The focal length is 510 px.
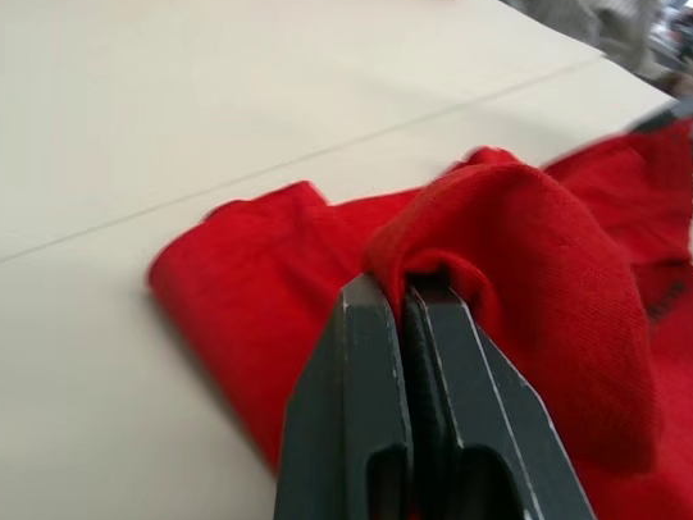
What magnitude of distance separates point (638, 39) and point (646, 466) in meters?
0.933

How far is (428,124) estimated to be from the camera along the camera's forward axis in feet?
0.954

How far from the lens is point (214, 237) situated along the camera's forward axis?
15.4 cm

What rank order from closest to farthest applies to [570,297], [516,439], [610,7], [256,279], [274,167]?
[516,439] < [570,297] < [256,279] < [274,167] < [610,7]

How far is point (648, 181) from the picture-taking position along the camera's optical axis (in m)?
0.230

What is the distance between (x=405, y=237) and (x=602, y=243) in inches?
1.50

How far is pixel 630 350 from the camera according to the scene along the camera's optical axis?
0.083 m

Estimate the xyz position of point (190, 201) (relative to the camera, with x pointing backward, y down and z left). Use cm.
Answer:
(-18.6, -2.2, 5.8)

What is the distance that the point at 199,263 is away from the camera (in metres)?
0.146

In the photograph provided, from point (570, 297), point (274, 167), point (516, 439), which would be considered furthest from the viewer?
point (274, 167)

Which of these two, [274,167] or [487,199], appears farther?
[274,167]

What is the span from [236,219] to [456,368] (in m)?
0.113

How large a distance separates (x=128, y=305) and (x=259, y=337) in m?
0.042

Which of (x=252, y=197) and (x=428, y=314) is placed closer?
(x=428, y=314)

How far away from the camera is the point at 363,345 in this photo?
2.66 inches

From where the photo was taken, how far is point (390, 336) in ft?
0.228

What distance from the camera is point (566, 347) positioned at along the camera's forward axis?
0.085 metres

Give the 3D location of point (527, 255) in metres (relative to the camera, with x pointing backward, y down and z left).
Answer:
(-0.092, -0.001, -0.033)

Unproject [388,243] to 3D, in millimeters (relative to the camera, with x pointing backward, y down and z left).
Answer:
(-86, -3, -7)

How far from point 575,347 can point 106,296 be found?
0.124 metres

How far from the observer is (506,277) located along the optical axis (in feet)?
0.310

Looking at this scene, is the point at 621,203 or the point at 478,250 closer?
the point at 478,250

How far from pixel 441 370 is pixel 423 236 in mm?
29
